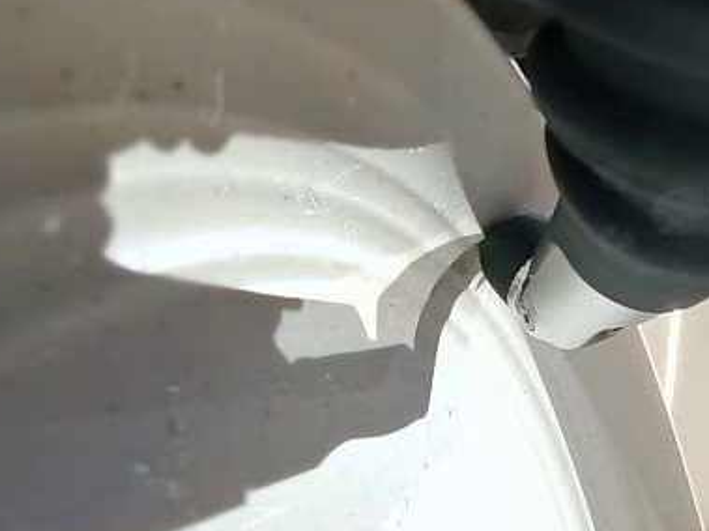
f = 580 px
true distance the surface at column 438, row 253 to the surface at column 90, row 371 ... 5.9cm.
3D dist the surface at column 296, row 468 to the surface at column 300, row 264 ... 3.0cm.
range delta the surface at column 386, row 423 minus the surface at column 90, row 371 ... 3.3cm.
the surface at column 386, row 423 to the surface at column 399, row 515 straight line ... 1.8cm.
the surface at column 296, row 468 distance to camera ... 8.6cm.
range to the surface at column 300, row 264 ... 8.8cm.
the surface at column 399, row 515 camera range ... 10.5cm.
